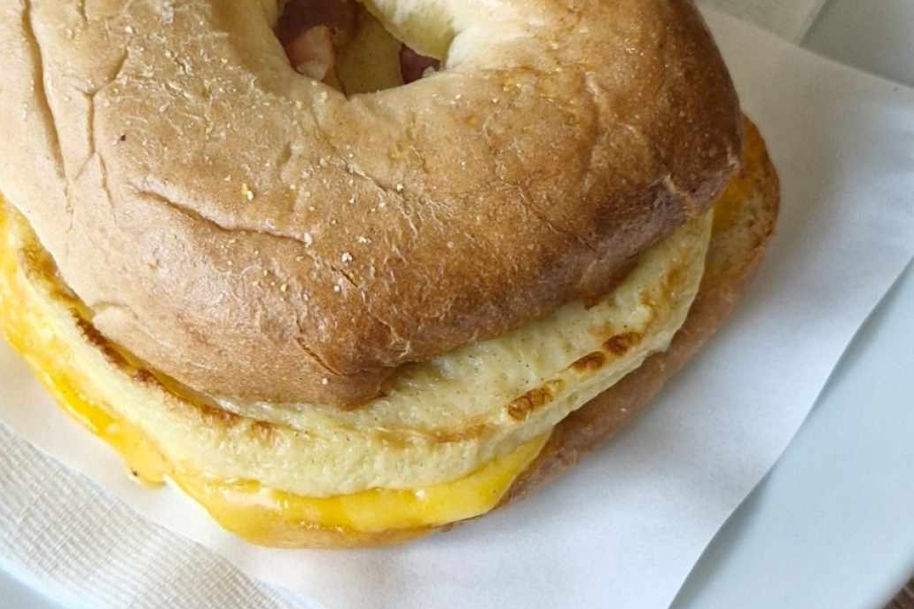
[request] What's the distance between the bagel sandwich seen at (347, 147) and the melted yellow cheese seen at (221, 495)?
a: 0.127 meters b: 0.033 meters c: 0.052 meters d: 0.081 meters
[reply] c
